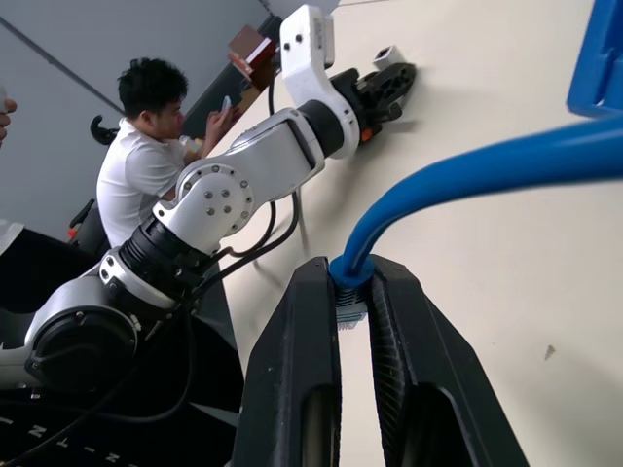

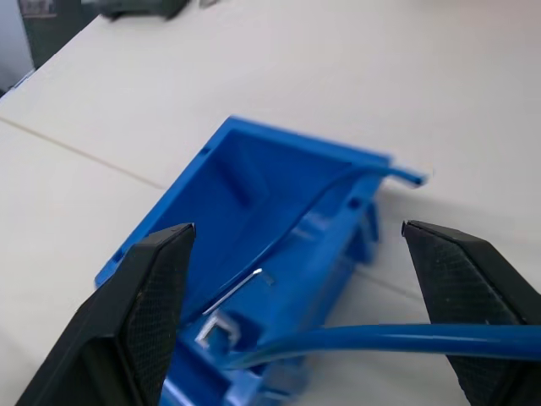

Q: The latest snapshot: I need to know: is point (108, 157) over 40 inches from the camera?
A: No
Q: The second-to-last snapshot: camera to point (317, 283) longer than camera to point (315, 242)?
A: No
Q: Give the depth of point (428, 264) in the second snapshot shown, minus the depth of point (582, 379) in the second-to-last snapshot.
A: -2.4 inches
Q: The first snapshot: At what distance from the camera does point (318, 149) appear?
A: 11.8 inches
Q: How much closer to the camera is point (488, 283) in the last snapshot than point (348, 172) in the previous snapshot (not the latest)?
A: 11.5 inches
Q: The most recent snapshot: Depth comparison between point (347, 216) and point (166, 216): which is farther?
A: Point (166, 216)
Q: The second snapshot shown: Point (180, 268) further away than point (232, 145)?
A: No
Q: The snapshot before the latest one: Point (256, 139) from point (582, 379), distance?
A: 9.2 inches
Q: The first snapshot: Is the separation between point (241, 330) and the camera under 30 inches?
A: Yes
